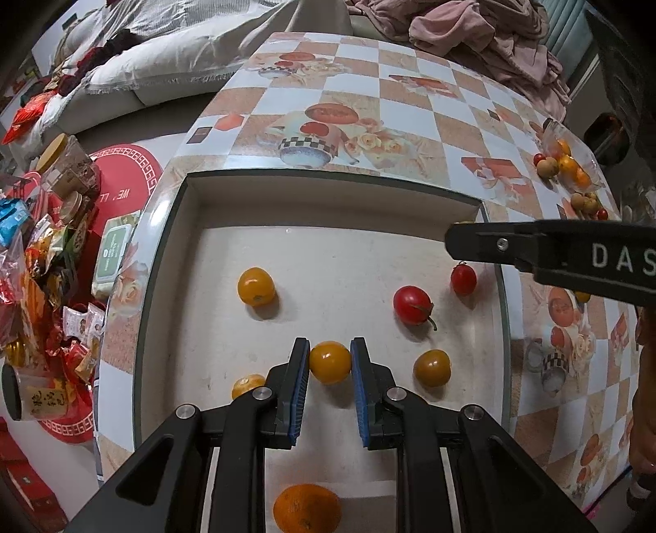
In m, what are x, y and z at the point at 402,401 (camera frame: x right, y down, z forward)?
(0.024, 0.040, 0.074)

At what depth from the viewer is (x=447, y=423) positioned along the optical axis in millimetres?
65

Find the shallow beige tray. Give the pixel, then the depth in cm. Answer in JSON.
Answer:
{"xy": [328, 197], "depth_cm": 16.5}

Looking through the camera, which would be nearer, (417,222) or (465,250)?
(465,250)

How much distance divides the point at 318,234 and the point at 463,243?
0.094 metres

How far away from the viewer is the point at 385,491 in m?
0.115

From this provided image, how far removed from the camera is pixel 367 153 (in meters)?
0.200

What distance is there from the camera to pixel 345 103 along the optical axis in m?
0.224

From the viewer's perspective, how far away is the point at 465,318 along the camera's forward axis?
15.7cm

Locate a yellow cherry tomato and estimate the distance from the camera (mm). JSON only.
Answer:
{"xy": [330, 362], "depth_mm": 110}

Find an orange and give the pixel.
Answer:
(306, 509)

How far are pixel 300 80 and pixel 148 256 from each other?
261mm

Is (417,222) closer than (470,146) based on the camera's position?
Yes

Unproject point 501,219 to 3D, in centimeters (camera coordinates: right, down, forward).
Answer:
(16.0, -5.7, 19.2)

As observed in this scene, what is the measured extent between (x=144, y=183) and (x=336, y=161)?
46.6 centimetres

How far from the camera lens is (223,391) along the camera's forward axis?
12.9 centimetres

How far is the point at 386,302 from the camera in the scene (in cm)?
15.6

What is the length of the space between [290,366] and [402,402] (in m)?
0.045

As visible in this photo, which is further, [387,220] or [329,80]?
[329,80]

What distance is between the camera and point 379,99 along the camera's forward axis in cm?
23.3
